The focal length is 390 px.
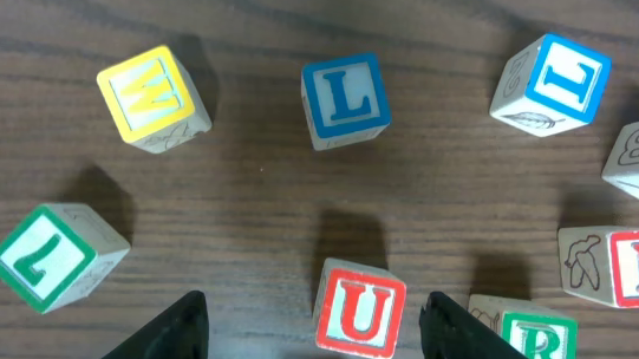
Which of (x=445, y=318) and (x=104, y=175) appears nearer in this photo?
(x=445, y=318)

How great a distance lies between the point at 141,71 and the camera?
0.145m

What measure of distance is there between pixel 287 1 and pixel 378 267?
132 mm

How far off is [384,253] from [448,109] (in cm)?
7.4

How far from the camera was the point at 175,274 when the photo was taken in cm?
17.0

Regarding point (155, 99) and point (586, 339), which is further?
point (586, 339)

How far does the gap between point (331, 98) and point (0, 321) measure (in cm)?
17.2

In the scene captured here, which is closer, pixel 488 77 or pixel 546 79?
pixel 546 79

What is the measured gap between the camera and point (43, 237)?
0.455ft

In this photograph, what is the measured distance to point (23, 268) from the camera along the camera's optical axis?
0.450 feet

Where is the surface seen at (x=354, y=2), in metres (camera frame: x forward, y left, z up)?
(0.185, -0.017, 0.085)

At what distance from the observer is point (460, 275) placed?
177 millimetres

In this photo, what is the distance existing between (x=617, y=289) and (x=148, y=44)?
22.5 cm

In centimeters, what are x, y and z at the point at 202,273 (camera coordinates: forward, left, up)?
(17.0, 5.2, -4.2)

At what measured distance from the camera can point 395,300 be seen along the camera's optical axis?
14.5 cm

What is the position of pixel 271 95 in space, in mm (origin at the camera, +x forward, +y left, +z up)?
(179, 23, 39)

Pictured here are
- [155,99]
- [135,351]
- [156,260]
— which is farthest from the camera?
[156,260]

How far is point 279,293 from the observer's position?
0.563 ft

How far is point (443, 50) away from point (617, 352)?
16.3 cm

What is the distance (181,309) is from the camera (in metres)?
0.082

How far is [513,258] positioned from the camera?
179 mm

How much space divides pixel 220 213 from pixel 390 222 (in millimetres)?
78

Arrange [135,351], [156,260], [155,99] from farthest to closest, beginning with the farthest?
[156,260], [155,99], [135,351]
